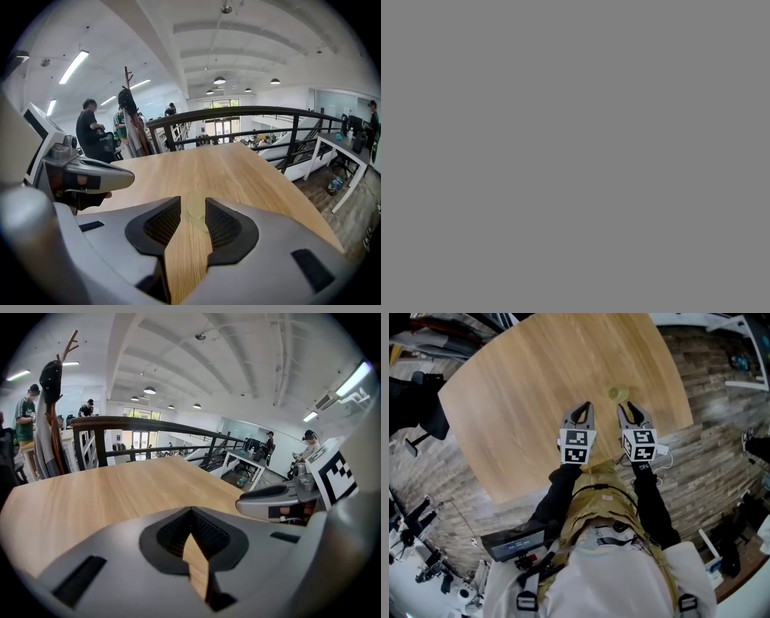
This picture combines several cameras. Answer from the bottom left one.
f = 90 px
**Question:** Depth check: is point (113, 420) in front of point (192, 424) from the camera's point of view?
**Answer:** yes

**Question:** So how far away from us is point (250, 513) in this picture (metres)?
**Answer:** 0.11 metres

**Question:** Please tell me the depth of point (178, 401) as seen from the camera. In metres, please.
**Answer:** 5.99 metres

**Question:** In this picture, how far from the camera is point (117, 478) (metres)?
**Answer:** 0.34 metres

**Question:** From the camera, how far is point (271, 460) (metres)?
**Answer:** 3.75 metres

**Question:** What is the Euclidean distance between point (192, 424) and point (117, 478) (metres)?
**Answer:** 6.55 metres

**Question:** How far would I have to move to get from point (113, 420) to point (271, 460) in a straight line (metres)?
**Answer:** 5.84 metres

**Question:** Let me know the depth of point (133, 395). In metres, please.
**Answer:** 4.06 metres

